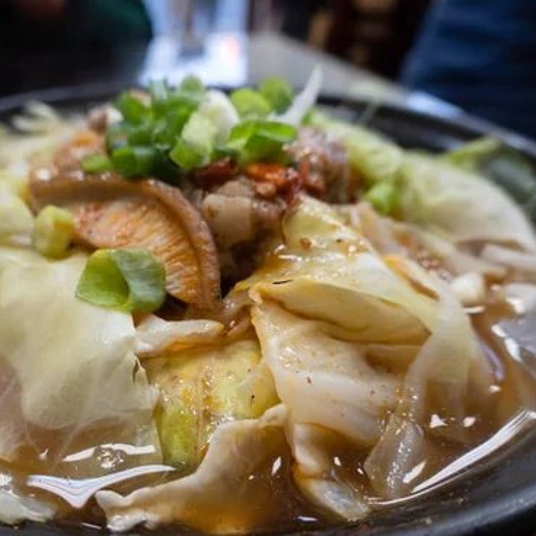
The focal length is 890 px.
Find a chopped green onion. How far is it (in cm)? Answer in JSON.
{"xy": [123, 280], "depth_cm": 18.4}
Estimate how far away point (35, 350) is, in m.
0.181
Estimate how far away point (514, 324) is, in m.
0.205
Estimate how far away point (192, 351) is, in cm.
17.9
